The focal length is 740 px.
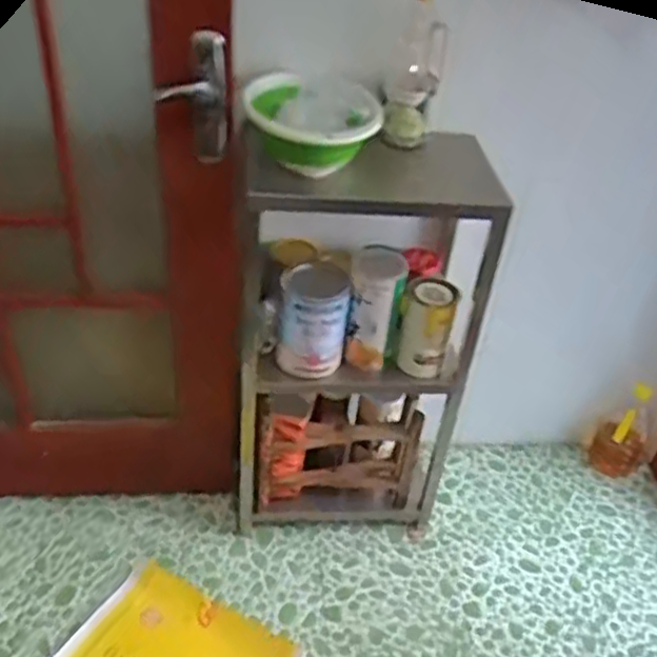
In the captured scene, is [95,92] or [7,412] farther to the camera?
[7,412]

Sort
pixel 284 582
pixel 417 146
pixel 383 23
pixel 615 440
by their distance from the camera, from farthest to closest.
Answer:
pixel 615 440
pixel 284 582
pixel 417 146
pixel 383 23

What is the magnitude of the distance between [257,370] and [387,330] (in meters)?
0.24

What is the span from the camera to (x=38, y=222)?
1.20 meters

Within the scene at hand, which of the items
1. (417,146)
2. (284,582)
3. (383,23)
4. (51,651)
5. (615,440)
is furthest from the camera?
(615,440)

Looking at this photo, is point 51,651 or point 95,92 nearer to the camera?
point 95,92

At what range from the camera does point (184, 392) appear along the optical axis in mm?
1446

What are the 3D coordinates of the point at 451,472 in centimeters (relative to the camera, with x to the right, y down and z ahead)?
(29.8, 35.0, 179.0)

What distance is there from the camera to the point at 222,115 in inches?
42.54

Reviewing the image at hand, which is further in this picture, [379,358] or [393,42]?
[379,358]

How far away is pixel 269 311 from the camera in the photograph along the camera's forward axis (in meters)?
1.32

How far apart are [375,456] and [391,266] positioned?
472 mm

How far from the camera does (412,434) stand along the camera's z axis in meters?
1.51

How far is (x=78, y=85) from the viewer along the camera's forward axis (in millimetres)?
1063

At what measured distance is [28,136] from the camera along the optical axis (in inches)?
43.87

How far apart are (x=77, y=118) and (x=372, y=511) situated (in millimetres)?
985

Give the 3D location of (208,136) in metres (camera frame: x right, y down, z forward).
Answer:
(-0.174, -0.280, 1.099)

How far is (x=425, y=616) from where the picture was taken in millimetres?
1499

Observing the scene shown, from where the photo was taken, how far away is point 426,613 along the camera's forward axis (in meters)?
1.50

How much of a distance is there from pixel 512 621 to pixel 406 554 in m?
0.25

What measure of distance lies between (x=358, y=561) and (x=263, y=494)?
0.25m

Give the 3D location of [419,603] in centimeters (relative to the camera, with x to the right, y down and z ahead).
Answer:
(18.8, 57.0, 151.8)

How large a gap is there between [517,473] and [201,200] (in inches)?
41.24
